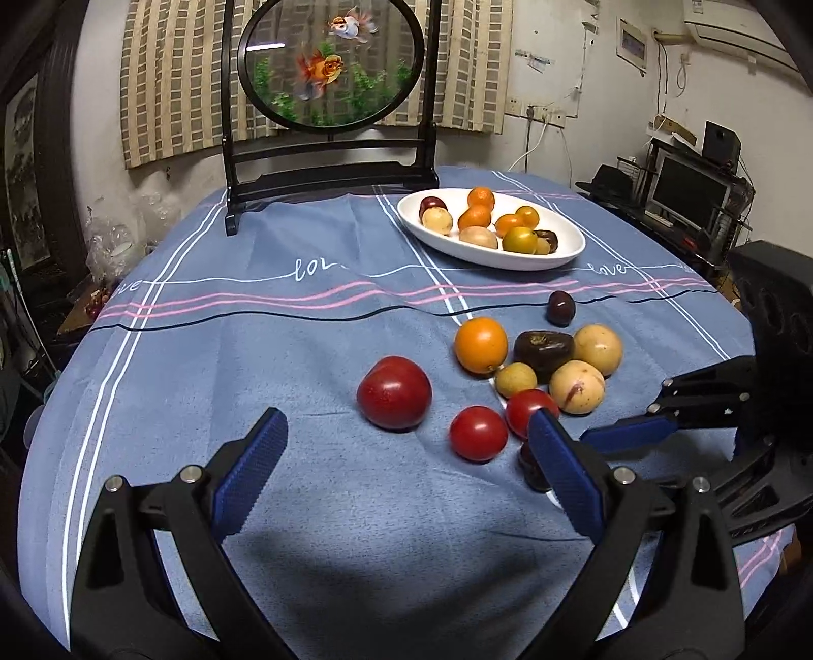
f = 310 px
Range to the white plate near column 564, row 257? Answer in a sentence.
The camera sees the white plate near column 564, row 257 at a depth of 298 mm.
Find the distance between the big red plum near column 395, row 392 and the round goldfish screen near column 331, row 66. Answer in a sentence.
Measured point to point, the big red plum near column 395, row 392 and the round goldfish screen near column 331, row 66 are 490 mm apart.
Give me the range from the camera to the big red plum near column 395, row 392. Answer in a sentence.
The distance from the camera to the big red plum near column 395, row 392 is 159 mm.
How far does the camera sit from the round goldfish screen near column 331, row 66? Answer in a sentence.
In camera coordinates, the round goldfish screen near column 331, row 66 has a depth of 356 mm.
